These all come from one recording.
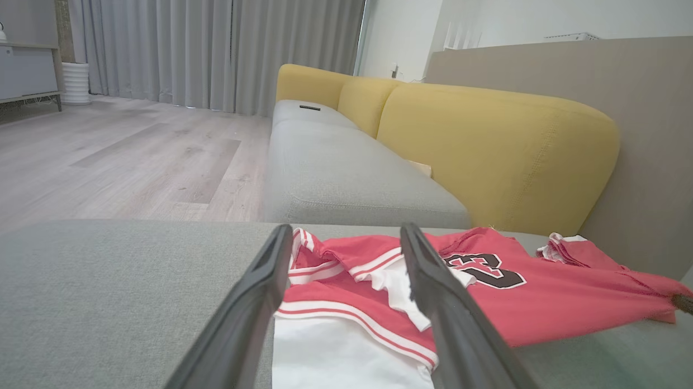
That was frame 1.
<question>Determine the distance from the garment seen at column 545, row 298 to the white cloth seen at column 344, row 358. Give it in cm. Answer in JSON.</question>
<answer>{"value_cm": 21.7}</answer>
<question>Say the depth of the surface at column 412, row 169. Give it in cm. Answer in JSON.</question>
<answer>{"value_cm": 99.5}</answer>
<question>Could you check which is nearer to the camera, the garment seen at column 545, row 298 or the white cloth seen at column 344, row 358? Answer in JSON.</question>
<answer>{"value": "white cloth"}</answer>
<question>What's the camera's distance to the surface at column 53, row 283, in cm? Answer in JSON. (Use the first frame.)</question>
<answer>{"value_cm": 25.1}</answer>
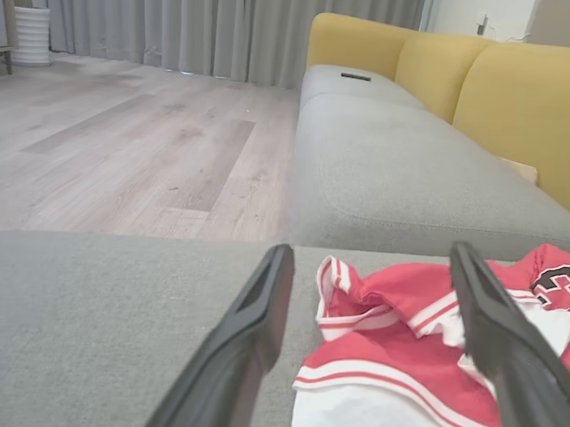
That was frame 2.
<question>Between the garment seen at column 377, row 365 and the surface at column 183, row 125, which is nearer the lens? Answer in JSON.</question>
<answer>{"value": "garment seen at column 377, row 365"}</answer>
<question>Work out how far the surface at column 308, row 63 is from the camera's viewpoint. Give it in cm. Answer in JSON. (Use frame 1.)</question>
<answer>{"value_cm": 341.8}</answer>
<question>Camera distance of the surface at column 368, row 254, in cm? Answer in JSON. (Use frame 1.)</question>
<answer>{"value_cm": 32.4}</answer>
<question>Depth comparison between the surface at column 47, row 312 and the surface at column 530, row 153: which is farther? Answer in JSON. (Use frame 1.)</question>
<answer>{"value": "surface at column 530, row 153"}</answer>
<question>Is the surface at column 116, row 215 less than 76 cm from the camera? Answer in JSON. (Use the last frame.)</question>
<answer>{"value": false}</answer>
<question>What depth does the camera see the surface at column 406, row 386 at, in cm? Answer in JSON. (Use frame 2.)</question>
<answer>{"value_cm": 22.0}</answer>
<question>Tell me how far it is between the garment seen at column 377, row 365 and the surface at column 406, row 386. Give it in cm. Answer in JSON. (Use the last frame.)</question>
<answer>{"value_cm": 2.1}</answer>
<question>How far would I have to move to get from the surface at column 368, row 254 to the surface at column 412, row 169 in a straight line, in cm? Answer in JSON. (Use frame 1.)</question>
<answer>{"value_cm": 72.1}</answer>
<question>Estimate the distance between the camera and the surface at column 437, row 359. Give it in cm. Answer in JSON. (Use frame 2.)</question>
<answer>{"value_cm": 25.5}</answer>
